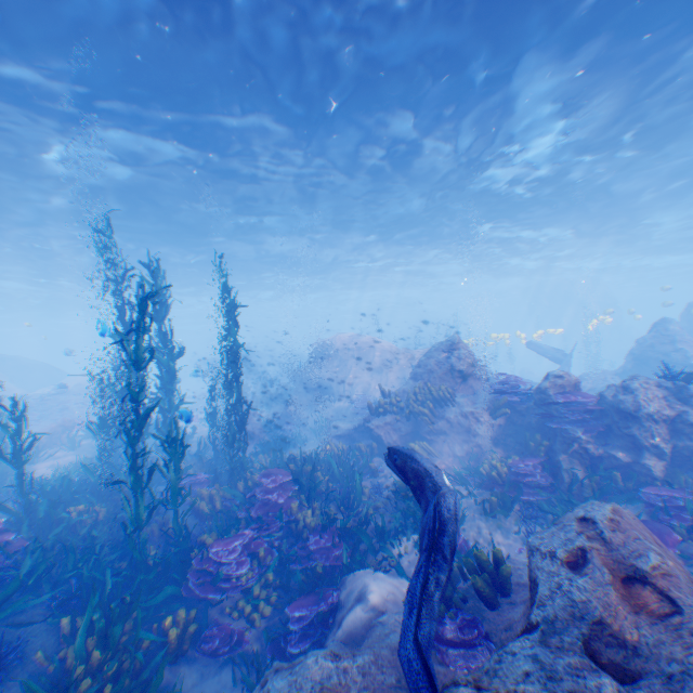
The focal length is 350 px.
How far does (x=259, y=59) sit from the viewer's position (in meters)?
9.71

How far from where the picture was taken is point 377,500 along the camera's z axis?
9688 mm

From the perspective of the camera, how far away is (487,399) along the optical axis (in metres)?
10.1

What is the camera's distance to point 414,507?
852 cm

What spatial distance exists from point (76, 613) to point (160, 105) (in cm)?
1350

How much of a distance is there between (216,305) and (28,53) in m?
44.5

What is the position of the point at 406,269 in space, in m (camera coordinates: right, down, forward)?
(6.27, -8.08, 36.16)

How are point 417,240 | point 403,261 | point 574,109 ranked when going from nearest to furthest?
point 574,109, point 417,240, point 403,261

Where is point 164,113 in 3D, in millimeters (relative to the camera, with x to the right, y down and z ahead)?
(-6092, -7792, 11570)

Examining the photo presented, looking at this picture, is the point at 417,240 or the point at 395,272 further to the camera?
the point at 395,272

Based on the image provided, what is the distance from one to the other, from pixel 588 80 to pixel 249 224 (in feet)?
56.9

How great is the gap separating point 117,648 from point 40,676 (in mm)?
891

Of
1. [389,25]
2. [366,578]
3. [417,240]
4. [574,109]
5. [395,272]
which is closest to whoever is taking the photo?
[366,578]

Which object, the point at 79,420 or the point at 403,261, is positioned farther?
the point at 403,261

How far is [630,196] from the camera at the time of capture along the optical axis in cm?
2098

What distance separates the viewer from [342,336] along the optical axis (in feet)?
72.7

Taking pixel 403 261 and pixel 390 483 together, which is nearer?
pixel 390 483

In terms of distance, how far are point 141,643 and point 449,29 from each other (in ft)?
49.1

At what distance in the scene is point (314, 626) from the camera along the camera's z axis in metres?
6.09

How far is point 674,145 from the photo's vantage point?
15578 mm

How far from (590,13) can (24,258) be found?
111 ft

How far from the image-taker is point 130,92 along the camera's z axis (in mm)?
10609

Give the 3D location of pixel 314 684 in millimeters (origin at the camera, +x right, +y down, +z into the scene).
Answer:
(-350, 3704, 3793)
